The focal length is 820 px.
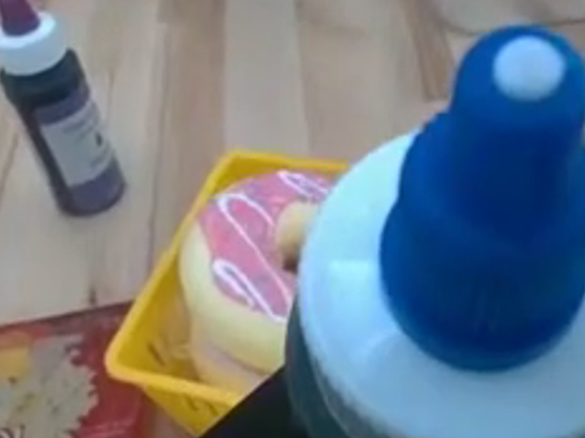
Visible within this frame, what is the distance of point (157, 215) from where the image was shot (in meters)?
0.407

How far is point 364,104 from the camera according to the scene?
1.473 feet

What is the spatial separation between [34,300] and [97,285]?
2.8cm

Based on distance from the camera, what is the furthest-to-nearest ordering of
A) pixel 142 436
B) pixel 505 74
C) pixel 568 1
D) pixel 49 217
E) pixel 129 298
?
pixel 568 1, pixel 49 217, pixel 129 298, pixel 142 436, pixel 505 74

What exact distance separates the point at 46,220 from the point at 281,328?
0.196m

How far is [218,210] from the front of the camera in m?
0.292

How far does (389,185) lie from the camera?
0.208 feet

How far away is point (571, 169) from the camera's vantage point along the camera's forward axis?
0.045 m

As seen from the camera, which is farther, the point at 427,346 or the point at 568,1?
the point at 568,1

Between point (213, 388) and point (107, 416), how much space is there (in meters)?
0.068

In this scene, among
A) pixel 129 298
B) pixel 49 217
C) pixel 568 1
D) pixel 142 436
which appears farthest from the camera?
pixel 568 1

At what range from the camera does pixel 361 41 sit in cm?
49.4

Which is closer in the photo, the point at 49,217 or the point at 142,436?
the point at 142,436

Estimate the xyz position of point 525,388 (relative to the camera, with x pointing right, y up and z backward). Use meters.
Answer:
(0.016, -0.012, -0.054)

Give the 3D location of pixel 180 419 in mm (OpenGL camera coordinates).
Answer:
(-39, -72, -297)

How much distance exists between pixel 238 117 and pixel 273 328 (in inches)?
8.46

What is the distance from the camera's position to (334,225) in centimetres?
6.3

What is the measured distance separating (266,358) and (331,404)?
204mm

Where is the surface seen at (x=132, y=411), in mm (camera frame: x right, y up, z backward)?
(-58, -72, -308)

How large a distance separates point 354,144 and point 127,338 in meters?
0.187

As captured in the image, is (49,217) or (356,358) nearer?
(356,358)

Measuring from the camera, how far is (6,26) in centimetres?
35.1

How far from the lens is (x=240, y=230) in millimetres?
286
